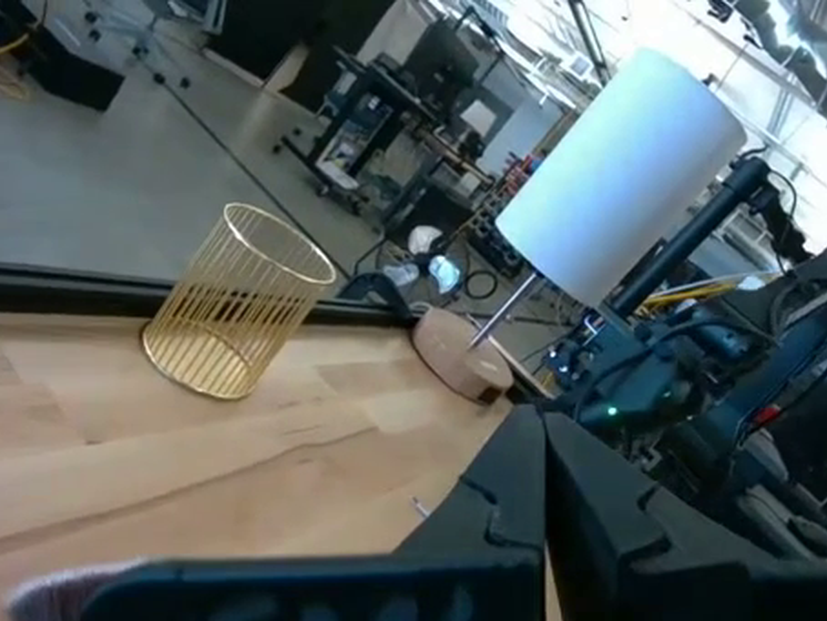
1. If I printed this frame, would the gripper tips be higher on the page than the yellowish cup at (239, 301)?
No.
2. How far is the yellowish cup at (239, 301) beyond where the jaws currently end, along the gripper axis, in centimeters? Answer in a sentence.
The approach depth from the fingertips to the yellowish cup at (239, 301) is about 24.6 centimeters.
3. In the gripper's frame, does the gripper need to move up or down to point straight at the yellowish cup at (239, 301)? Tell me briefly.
Move the gripper down.
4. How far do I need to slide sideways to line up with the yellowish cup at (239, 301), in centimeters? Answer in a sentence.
Compared with the fingertips, the yellowish cup at (239, 301) sits off to the side by 16.5 centimeters left.
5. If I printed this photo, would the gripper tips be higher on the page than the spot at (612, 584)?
Yes.
